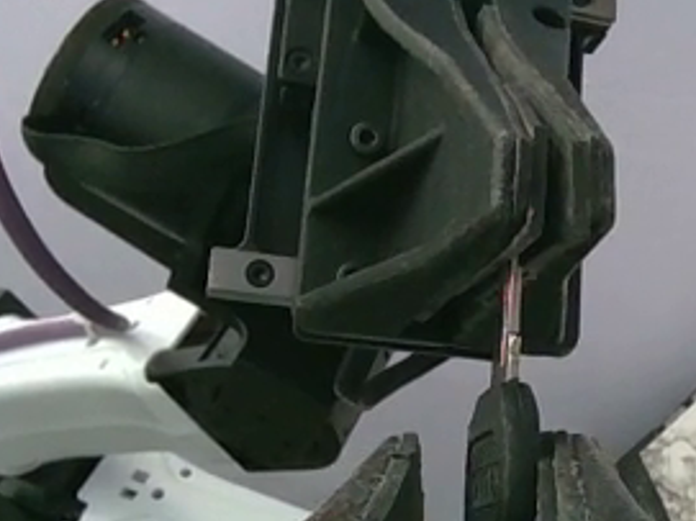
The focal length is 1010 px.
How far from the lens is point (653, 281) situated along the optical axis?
0.734 meters

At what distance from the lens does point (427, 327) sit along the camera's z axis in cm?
19.4

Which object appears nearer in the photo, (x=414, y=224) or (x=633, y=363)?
(x=414, y=224)

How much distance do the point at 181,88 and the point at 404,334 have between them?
12.7 centimetres

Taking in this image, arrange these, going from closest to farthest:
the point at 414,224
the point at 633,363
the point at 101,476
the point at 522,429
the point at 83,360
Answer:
the point at 522,429, the point at 414,224, the point at 83,360, the point at 101,476, the point at 633,363

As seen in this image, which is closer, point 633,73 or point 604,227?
point 604,227

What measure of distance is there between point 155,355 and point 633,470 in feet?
1.528

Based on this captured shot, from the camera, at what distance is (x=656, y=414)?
0.768 m

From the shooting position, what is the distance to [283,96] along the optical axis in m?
0.225

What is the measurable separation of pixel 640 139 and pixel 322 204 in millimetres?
549

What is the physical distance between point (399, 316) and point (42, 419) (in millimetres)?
311

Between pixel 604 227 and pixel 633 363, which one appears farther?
pixel 633 363

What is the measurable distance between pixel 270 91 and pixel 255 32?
46.6 centimetres

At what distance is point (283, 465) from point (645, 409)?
477 mm

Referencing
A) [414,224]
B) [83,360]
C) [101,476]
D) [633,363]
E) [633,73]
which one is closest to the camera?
[414,224]

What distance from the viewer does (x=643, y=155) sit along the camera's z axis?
705mm

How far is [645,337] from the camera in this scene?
0.749m

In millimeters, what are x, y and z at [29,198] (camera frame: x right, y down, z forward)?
(-209, -40, 721)

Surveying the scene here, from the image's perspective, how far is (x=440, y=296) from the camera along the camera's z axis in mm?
165

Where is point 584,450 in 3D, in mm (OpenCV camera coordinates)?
(32, 26, 133)

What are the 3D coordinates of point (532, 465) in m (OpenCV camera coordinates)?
(0.024, 0.027, 0.130)

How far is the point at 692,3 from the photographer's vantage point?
67.2 cm

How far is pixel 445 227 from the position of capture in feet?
0.521
